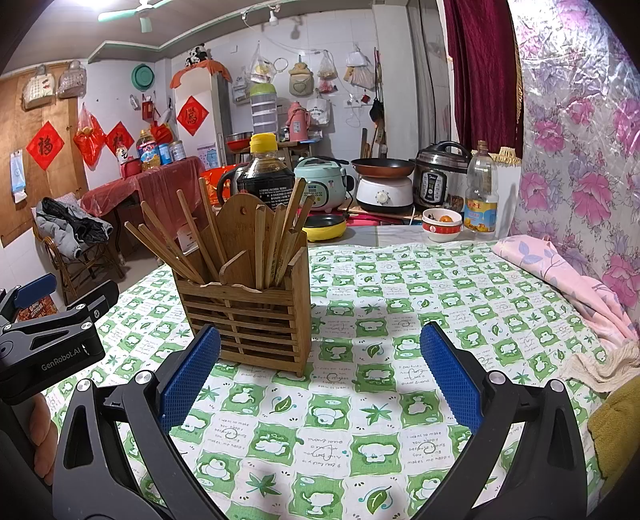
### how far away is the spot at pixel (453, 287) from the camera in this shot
The spot at pixel (453, 287) sits about 40 cm away.

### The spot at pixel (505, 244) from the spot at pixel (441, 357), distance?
They're about 57 cm apart.

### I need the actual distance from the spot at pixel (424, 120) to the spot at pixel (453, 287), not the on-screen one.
Around 206 cm, point to point.

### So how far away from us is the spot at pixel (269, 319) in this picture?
It's about 24 cm away.

